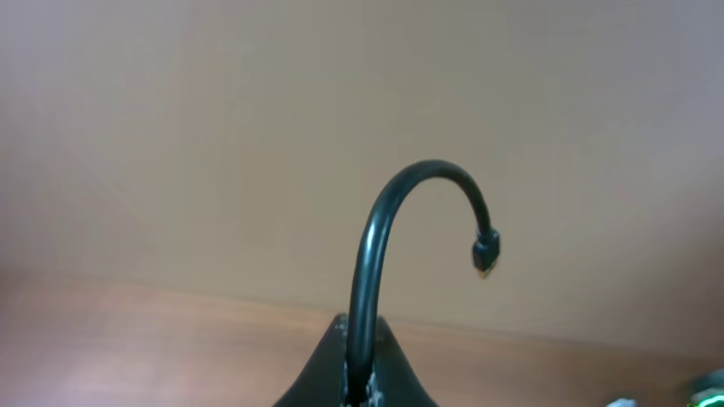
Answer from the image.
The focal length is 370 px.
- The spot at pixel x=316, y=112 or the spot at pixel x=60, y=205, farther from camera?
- the spot at pixel x=60, y=205
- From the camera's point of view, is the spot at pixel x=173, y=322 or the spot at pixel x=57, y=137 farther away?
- the spot at pixel x=173, y=322
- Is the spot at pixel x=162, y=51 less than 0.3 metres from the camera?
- no
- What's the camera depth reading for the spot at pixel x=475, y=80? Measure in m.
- ~0.481 metres
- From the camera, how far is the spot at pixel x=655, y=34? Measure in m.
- ~0.453 metres
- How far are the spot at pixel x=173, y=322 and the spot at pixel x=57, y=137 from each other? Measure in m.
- ~0.333 metres
